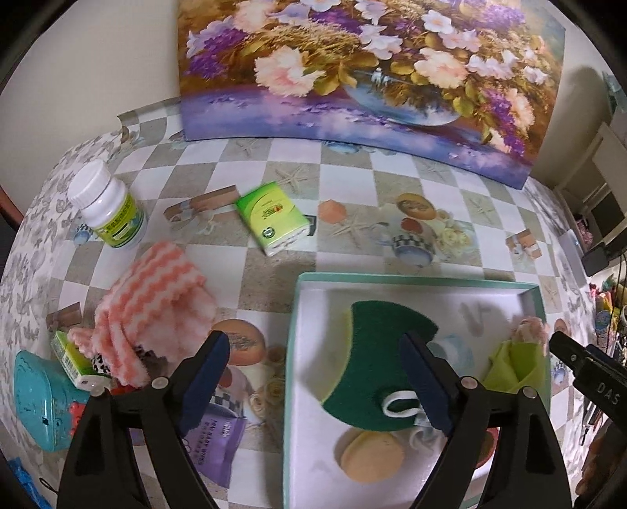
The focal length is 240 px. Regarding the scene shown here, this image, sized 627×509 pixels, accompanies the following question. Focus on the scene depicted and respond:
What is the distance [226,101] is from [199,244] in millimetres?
204

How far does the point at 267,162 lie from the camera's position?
10.86 inches

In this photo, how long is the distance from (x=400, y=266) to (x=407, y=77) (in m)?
0.247

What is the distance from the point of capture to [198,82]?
0.224 metres

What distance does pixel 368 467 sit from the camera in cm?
13.4

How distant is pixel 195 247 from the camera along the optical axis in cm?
22.3

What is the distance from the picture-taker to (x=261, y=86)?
9.42 inches

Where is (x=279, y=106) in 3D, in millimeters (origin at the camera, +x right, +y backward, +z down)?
(-44, -263, -214)

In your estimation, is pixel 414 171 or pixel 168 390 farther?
pixel 414 171

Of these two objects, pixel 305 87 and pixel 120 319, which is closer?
pixel 120 319

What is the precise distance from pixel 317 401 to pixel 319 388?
0.037ft

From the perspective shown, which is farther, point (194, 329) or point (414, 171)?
point (414, 171)

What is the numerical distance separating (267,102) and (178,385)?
0.322 m

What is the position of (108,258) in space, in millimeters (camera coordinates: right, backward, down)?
(-244, -210, -13)

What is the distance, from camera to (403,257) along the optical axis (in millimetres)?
232

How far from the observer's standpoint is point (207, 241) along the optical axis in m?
0.227

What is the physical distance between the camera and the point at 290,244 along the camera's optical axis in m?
0.231
